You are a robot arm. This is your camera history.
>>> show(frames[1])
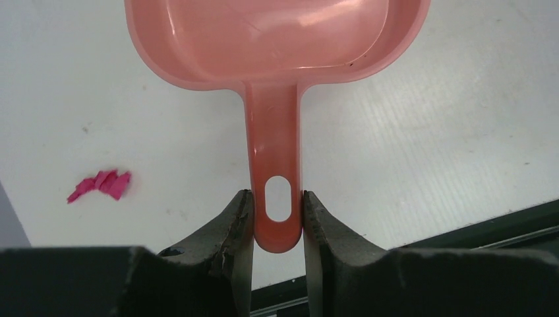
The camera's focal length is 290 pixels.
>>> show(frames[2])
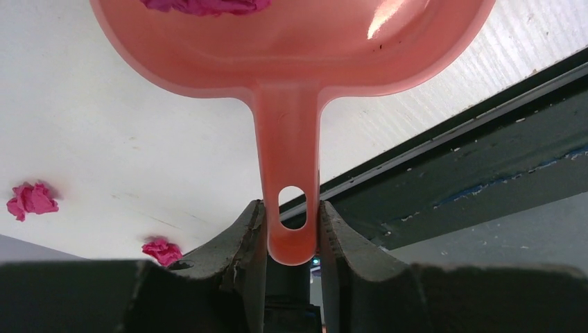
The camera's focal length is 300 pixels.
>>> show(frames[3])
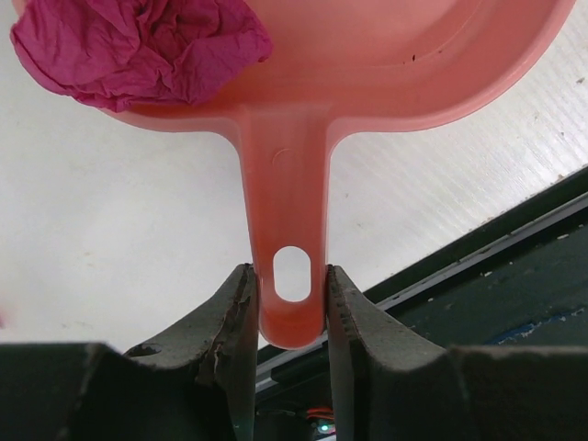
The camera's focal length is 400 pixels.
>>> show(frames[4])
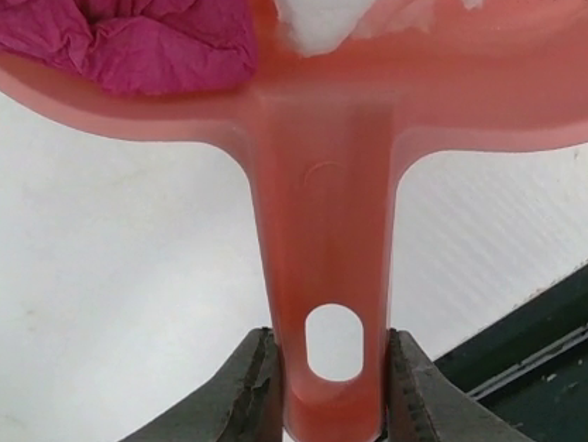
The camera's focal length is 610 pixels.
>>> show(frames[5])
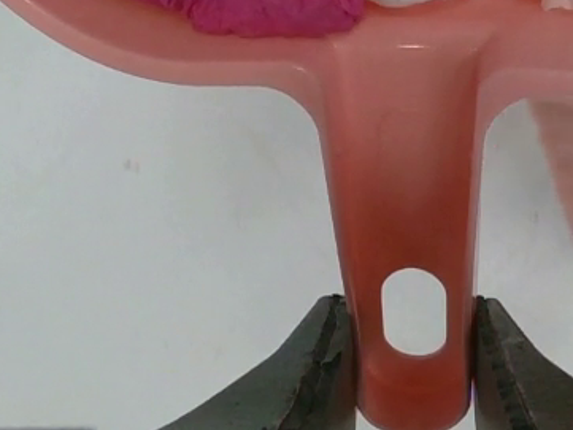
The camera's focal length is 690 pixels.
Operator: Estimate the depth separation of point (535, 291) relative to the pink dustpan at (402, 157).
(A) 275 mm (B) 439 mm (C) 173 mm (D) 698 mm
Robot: (A)
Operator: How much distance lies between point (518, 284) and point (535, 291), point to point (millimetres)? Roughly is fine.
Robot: 11 mm
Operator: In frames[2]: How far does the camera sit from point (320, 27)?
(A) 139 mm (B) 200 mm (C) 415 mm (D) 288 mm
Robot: (A)
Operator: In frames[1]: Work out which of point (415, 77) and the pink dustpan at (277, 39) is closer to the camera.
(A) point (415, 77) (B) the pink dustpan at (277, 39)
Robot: (B)
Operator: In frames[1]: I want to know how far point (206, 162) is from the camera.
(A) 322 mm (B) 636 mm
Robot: (A)
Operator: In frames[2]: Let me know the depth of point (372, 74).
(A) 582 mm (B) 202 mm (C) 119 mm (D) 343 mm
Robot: (C)
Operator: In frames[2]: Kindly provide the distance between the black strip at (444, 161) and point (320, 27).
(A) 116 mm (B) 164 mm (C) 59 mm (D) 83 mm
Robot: (B)
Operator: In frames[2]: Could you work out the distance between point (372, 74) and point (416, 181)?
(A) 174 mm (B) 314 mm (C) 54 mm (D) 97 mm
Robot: (A)
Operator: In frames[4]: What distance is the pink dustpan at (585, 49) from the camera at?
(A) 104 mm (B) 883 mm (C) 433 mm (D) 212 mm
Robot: (A)
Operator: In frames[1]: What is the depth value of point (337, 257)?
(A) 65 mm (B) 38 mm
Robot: (A)
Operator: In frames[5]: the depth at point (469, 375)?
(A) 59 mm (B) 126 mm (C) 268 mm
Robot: (B)
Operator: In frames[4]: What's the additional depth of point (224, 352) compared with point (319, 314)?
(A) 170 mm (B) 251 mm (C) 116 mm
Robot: (A)
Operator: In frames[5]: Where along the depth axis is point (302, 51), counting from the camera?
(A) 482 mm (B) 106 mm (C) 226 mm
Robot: (B)
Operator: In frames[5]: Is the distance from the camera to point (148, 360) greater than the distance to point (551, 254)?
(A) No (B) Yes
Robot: (B)
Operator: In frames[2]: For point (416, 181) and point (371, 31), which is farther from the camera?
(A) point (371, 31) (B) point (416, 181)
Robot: (B)
